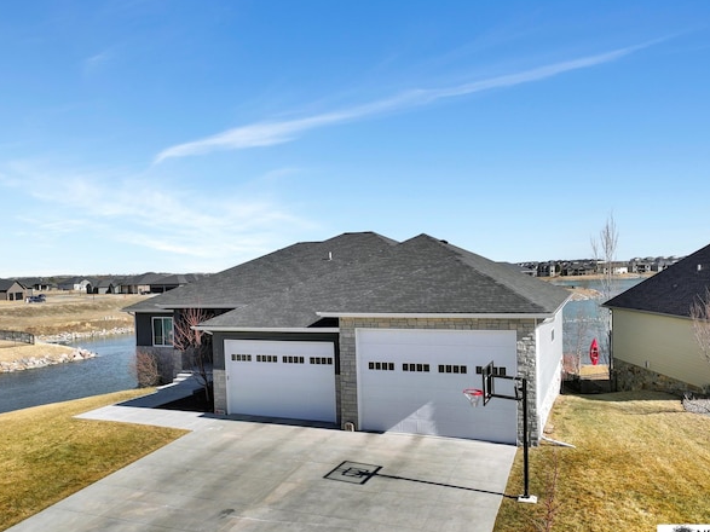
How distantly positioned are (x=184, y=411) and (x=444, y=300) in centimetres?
1016

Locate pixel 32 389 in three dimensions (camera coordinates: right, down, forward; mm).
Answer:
(-21646, 8313, 34171)

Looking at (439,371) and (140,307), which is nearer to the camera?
(439,371)

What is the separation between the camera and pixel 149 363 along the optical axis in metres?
24.1

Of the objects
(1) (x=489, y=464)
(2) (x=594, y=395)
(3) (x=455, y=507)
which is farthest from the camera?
(2) (x=594, y=395)

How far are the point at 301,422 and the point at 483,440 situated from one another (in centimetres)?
568

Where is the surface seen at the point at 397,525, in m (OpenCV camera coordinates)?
(0.79, 4.86, 9.53)

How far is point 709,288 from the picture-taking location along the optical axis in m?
20.1

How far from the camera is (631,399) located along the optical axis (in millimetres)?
19421

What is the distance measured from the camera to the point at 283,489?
37.0 feet

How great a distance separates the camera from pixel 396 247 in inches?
814

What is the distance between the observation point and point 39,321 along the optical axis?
69313mm

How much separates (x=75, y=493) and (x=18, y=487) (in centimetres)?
159

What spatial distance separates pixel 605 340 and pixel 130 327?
60978 millimetres

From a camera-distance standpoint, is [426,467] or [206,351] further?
[206,351]

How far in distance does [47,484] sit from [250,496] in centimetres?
519

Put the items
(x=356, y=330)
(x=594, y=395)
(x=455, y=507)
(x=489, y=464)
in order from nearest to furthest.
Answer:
(x=455, y=507), (x=489, y=464), (x=356, y=330), (x=594, y=395)

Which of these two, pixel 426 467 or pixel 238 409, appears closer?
pixel 426 467

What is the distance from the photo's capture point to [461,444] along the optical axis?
44.5 ft

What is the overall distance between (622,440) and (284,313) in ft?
35.1

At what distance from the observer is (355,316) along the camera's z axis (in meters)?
14.7

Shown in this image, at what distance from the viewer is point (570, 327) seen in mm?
50990

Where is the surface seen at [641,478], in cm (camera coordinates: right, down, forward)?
(628, 465, 1109)
